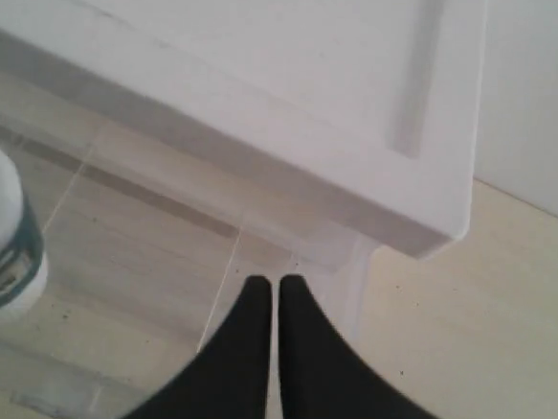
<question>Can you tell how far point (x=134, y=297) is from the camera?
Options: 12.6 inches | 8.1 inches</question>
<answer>12.6 inches</answer>
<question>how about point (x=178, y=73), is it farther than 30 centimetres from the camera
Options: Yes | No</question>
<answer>No</answer>
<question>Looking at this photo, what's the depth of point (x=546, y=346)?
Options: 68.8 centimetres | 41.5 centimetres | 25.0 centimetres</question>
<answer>41.5 centimetres</answer>
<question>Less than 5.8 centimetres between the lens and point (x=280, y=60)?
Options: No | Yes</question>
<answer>No</answer>
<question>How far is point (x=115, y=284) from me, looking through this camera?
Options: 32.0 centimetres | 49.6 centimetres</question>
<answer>32.0 centimetres</answer>
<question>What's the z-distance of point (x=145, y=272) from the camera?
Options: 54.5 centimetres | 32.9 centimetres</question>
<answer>32.9 centimetres</answer>
